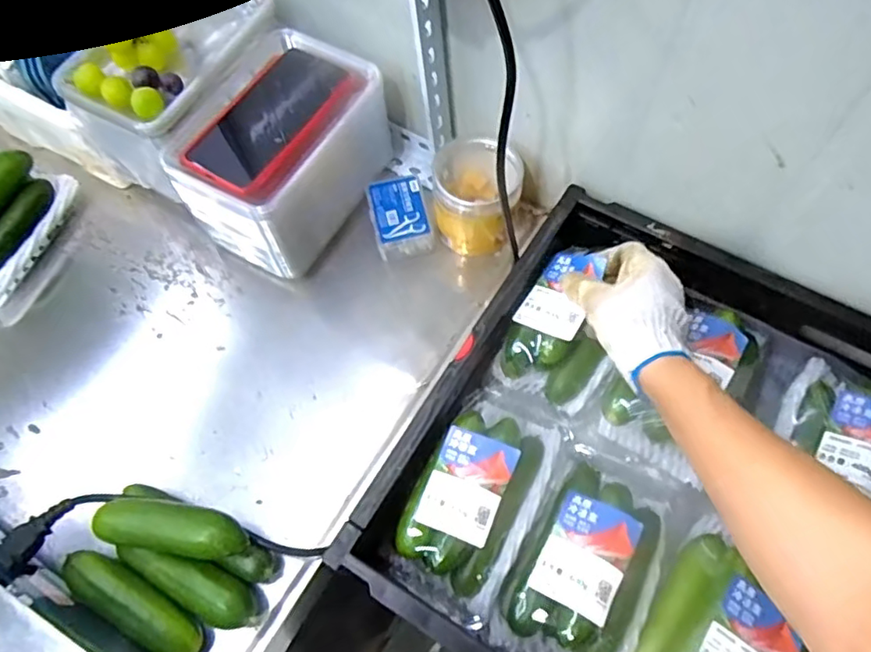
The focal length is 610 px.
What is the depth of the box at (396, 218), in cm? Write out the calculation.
Edge pixels: (391, 177), (410, 255)
Real size ≈ 8.4 cm
Size in the image = sqrt((410 - 391)^2 + (255 - 177)^2) = 80 px
Distance = focal length * real size / size in the image = 610 * 8.4 / 80 = 64.0 cm
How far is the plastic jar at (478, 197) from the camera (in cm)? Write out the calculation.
Edge pixels: (478, 137), (478, 256)
Real size ≈ 11.8 cm
Size in the image = 256 - 137 = 119 px
Distance = focal length * real size / size in the image = 610 * 11.8 / 119 = 60.5 cm
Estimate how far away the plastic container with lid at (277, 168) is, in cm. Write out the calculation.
Edge pixels: (359, 56), (217, 244)
Real size ≈ 24.0 cm
Size in the image = sqrt((359 - 217)^2 + (244 - 56)^2) = 236 px
Distance = focal length * real size / size in the image = 610 * 24.0 / 236 = 62.0 cm
